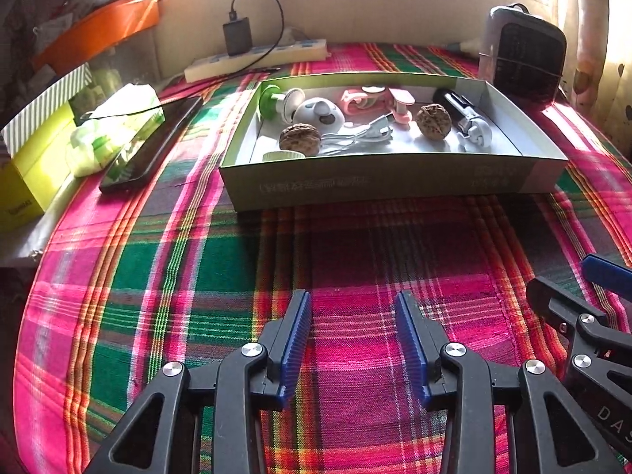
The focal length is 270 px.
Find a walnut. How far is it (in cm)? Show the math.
Location: (300, 139)
Edges: (280, 133), (321, 144)
Apparent size = √((321 − 280)² + (144 − 133)²) = 42 px
True size ≈ 3.0 cm
Distance = focal length × true size ÷ apparent size = 270 × 3.0 ÷ 42 = 19.3 cm
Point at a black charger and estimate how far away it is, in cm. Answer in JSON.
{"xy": [238, 36], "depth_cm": 34.2}
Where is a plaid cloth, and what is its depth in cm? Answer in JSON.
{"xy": [354, 264], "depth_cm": 14.2}
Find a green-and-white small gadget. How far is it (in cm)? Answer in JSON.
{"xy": [277, 98], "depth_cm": 21.7}
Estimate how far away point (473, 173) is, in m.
0.151
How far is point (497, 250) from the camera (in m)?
0.147
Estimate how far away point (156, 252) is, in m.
0.144
